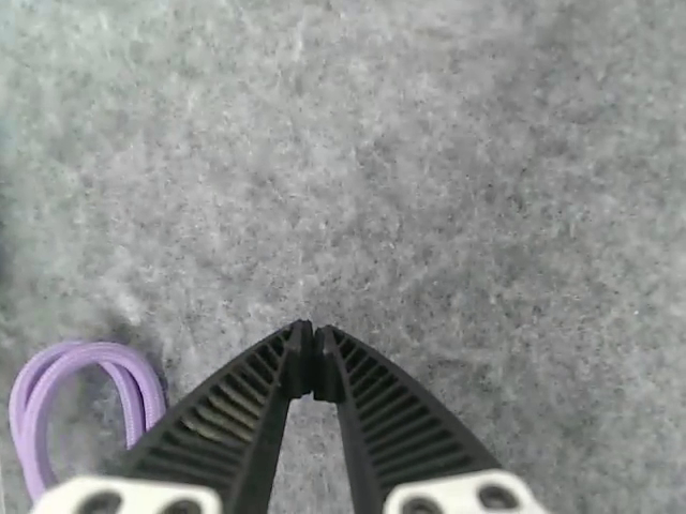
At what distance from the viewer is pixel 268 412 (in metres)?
0.10

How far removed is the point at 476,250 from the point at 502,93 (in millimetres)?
49

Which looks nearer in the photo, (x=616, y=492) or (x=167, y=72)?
(x=616, y=492)

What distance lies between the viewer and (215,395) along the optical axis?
3.81 inches

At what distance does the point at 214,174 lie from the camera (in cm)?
14.6

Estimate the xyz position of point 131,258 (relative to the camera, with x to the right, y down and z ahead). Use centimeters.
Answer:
(-6.5, 0.0, 14.3)

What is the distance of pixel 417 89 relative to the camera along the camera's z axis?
148 mm

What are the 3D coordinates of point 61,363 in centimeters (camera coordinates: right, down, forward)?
(-7.9, 2.9, 13.1)

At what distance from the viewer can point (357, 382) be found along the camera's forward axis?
105mm

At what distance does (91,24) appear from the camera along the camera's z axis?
0.15 m

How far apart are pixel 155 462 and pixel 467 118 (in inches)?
4.75

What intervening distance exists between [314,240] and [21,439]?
0.10m

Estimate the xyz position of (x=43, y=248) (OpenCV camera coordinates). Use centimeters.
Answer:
(-9.2, -0.3, 14.4)

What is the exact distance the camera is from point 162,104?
0.15m

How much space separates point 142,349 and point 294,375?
0.06m

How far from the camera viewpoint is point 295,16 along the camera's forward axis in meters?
0.15

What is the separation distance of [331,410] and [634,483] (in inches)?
3.29

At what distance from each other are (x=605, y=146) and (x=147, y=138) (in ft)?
0.45

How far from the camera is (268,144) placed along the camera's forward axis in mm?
147
